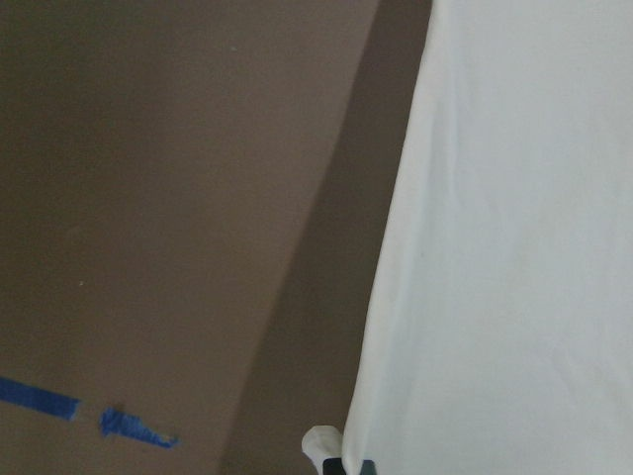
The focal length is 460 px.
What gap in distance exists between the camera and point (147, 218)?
208 millimetres

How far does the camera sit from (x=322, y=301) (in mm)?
211

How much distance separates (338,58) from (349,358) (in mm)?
139

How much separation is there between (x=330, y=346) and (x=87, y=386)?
0.360 ft

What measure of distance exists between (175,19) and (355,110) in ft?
0.304

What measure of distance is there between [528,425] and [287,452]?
11.2cm

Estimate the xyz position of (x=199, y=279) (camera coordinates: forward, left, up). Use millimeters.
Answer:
(209, 53, -18)

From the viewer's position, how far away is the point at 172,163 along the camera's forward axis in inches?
8.25

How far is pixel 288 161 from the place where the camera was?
0.212m

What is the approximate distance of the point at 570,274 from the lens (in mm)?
215

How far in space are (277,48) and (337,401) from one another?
0.539 feet

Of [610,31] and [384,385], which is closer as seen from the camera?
[384,385]

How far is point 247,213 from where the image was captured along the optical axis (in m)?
0.210

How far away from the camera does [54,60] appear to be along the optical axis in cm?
20.8

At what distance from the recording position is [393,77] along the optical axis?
0.216 m

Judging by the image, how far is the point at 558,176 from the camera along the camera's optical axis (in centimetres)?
21.7

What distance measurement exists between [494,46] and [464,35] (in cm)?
1.5

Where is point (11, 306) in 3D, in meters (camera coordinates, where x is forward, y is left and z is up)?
(0.204, 0.136, -0.029)

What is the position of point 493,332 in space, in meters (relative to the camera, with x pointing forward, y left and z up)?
(0.212, -0.081, -0.043)
